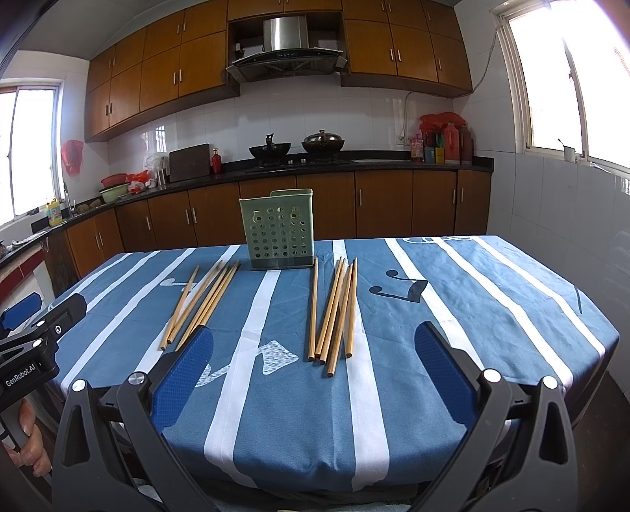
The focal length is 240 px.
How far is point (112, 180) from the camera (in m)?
1.606
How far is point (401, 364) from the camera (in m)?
0.236
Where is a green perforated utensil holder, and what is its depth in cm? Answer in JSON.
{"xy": [278, 221], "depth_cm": 43.6}
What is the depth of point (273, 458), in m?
0.146
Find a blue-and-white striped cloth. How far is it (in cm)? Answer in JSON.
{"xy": [263, 420], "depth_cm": 18.3}
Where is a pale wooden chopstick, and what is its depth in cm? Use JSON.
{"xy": [189, 285], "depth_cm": 42.0}
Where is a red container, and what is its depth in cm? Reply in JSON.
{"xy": [112, 180], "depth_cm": 160.6}
